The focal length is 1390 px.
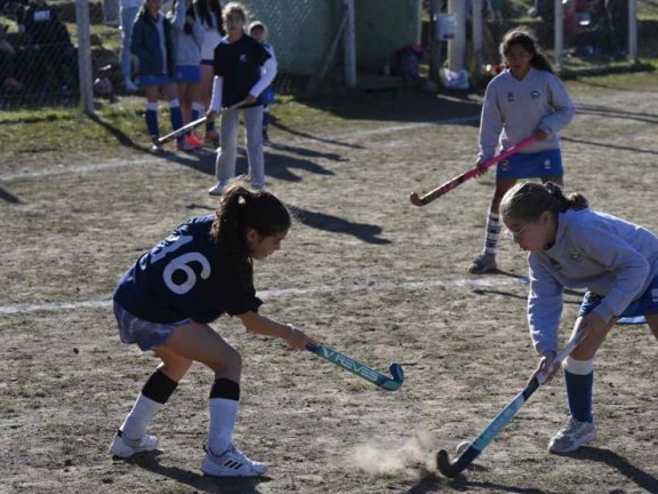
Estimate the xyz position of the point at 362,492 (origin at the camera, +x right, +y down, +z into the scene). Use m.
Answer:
(0.13, 0.98, 5.56)

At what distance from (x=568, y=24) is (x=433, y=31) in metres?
5.81

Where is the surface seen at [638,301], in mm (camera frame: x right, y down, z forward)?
(1297, 228, 5813)

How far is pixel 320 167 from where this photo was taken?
14.4 meters

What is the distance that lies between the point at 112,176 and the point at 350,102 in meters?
6.23

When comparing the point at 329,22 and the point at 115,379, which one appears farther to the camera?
the point at 329,22

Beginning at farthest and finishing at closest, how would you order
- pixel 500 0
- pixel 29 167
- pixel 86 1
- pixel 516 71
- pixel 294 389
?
pixel 500 0, pixel 86 1, pixel 29 167, pixel 516 71, pixel 294 389

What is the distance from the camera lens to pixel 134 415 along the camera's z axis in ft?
19.3

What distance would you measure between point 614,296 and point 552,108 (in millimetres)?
4004

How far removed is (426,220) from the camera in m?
11.6

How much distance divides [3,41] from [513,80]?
34.5ft

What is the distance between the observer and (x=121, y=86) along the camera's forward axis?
1955 centimetres

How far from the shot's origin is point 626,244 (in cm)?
564

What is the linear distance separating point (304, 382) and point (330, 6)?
13778mm

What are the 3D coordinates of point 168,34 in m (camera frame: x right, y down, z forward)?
(-1.78, -2.35, 15.51)

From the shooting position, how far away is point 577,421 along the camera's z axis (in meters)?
6.06

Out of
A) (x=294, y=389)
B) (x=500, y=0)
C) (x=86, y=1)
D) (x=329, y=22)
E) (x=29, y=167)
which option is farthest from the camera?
(x=500, y=0)

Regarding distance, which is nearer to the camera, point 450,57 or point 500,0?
point 450,57

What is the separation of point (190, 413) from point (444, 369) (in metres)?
1.47

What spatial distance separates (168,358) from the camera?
585cm

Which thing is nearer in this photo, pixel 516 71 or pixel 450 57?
pixel 516 71

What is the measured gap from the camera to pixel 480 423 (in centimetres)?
641

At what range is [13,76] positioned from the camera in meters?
18.4
